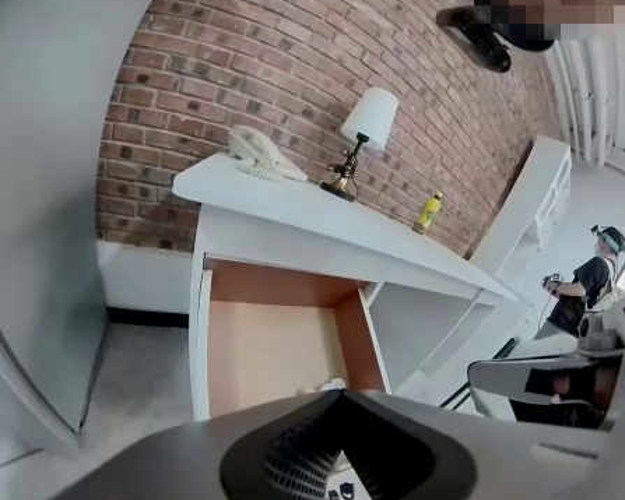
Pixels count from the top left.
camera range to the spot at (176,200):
27.5 in
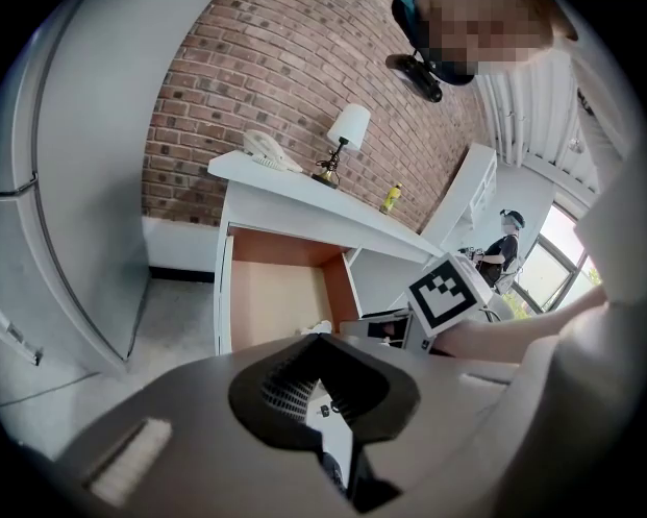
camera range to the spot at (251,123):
19.6 in
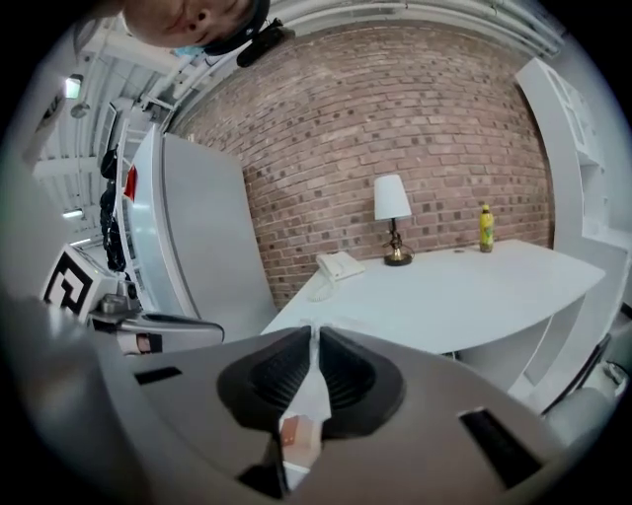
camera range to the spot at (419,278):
18.3 in
